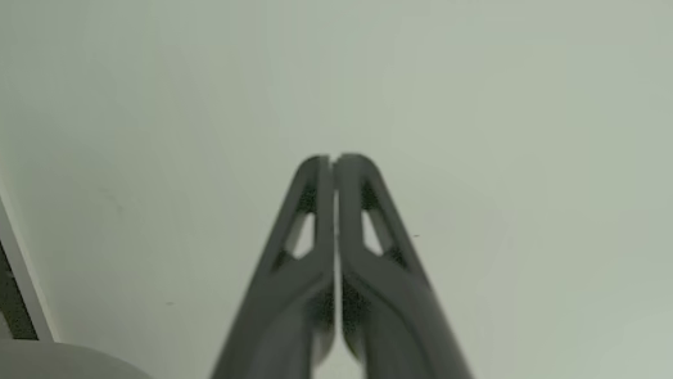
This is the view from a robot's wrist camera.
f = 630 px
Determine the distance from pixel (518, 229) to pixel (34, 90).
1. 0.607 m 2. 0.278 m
1.
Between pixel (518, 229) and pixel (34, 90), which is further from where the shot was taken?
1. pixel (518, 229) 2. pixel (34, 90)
1.
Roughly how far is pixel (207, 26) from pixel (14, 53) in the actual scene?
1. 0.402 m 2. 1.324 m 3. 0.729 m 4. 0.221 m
4.
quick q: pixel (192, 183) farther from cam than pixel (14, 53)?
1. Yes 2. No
1.
